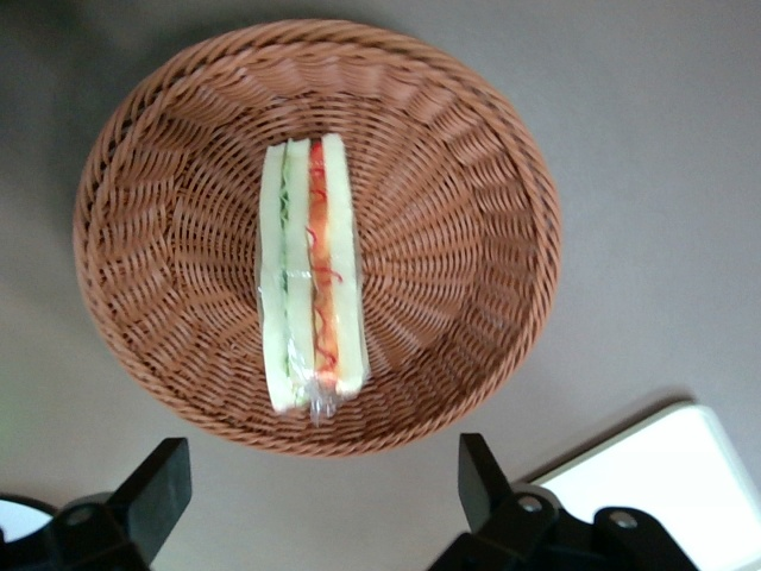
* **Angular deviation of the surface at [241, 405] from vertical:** 29 deg
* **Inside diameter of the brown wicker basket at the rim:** 274 mm
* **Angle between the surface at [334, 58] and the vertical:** 33 deg
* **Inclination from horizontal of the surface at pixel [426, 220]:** 5 deg
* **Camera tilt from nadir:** 29 deg
